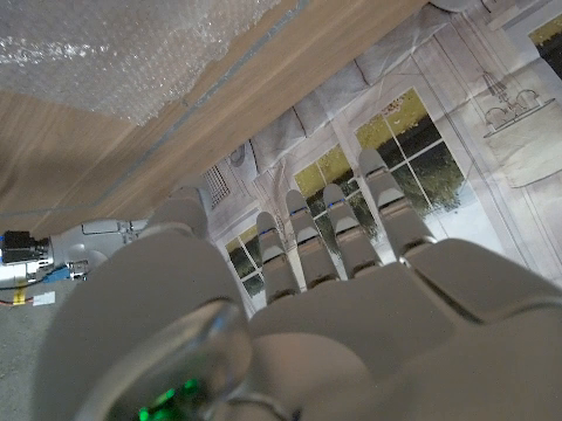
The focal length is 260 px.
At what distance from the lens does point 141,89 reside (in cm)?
40.3

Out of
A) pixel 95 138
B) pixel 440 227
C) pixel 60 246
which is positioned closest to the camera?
pixel 60 246

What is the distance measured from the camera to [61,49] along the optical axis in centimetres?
30.2

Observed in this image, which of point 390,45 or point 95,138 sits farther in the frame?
point 390,45

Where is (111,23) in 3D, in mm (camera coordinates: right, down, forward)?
(-184, -188, 300)

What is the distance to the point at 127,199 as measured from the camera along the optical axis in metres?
0.756

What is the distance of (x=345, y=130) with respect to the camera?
2.076ft

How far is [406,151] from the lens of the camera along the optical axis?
543mm

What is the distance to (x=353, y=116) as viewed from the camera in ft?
2.038

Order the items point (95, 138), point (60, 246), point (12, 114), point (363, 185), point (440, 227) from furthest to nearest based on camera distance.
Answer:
point (363, 185) > point (440, 227) > point (95, 138) > point (60, 246) > point (12, 114)

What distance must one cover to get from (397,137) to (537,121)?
0.228 metres

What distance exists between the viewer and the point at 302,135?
2.285 ft

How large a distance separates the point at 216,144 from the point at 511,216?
2.203 ft

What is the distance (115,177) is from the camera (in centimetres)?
60.6

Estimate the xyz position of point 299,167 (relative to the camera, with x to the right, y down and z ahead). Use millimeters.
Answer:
(51, -106, 710)

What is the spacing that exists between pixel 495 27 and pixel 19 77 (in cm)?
73.4

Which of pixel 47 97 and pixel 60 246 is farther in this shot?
pixel 60 246

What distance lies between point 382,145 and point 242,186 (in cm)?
42.8

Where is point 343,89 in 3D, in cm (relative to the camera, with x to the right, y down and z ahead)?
(15.4, -27.0, 63.1)

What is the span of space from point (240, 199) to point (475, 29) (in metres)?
0.672

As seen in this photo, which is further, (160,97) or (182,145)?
(182,145)

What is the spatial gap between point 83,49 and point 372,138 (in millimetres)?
517

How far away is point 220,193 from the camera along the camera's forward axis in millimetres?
864
